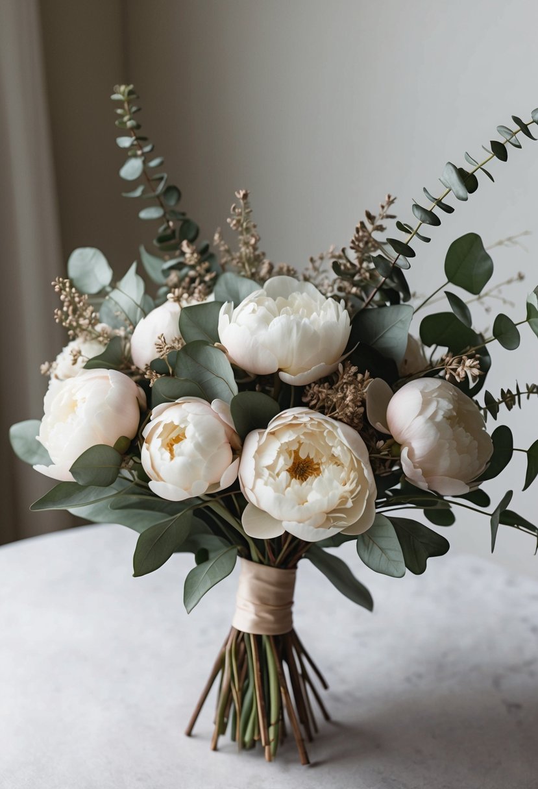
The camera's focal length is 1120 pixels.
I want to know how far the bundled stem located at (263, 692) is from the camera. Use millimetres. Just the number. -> 913
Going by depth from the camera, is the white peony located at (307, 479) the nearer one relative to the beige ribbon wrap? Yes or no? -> Yes.
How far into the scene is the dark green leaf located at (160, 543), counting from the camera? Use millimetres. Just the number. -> 814
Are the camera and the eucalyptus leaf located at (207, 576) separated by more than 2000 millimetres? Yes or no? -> No.
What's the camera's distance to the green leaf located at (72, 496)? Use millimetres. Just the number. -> 837
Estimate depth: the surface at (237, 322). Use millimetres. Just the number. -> 792
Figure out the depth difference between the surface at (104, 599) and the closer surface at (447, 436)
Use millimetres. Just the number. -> 427
